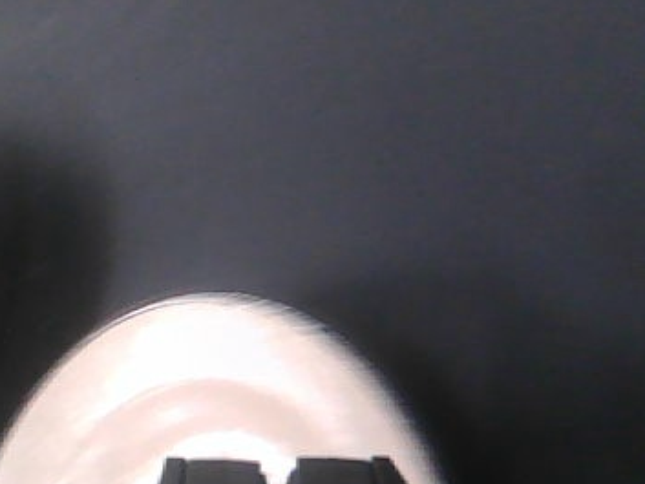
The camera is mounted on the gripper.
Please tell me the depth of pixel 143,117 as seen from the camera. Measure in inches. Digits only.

16.0

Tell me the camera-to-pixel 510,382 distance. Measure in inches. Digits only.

10.9

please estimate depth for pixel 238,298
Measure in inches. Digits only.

13.7

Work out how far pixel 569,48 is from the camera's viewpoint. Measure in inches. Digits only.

11.6

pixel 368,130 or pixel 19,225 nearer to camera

pixel 368,130

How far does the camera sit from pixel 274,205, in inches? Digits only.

13.8

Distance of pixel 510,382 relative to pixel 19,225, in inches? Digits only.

10.6

